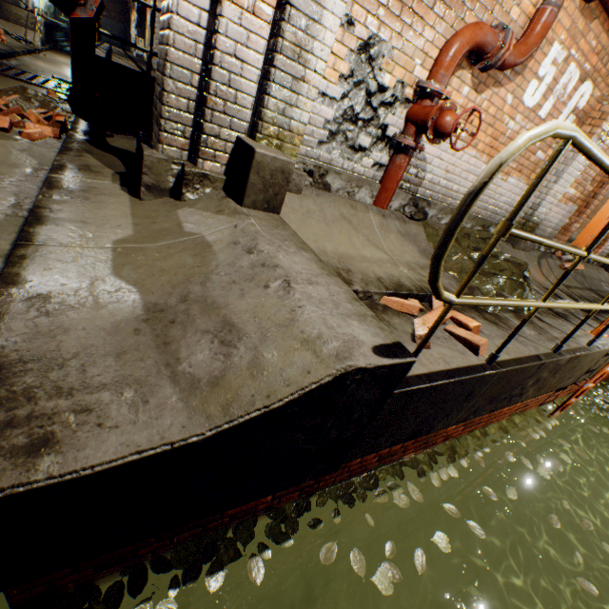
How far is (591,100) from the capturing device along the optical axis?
436cm

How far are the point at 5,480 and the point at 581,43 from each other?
245 inches

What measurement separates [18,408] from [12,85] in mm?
7273

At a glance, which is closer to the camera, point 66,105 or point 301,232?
point 301,232

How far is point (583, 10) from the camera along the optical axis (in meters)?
3.42

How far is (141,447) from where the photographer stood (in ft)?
3.27

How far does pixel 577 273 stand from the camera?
676 centimetres

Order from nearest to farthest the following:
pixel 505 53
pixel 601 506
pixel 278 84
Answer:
pixel 278 84
pixel 505 53
pixel 601 506

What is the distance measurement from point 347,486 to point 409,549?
448 centimetres

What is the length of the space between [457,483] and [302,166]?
634 centimetres

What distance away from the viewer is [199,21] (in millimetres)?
2170

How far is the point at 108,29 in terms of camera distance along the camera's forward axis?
72.8 feet

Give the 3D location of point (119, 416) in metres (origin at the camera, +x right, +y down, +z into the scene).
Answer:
(-0.65, 0.39, 1.07)

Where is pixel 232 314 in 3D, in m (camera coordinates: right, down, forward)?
(-0.36, 0.05, 1.53)

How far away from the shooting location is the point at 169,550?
1.72m

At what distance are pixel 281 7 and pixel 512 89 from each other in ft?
10.0

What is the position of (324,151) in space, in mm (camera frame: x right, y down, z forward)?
(198, -1550, 3090)

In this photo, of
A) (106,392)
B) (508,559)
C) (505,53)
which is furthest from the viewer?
(508,559)

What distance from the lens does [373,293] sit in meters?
2.44

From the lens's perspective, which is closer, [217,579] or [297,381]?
[297,381]

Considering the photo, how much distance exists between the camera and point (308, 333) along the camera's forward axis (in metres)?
1.38

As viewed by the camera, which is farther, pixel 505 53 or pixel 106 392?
pixel 505 53

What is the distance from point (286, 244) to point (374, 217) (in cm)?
173
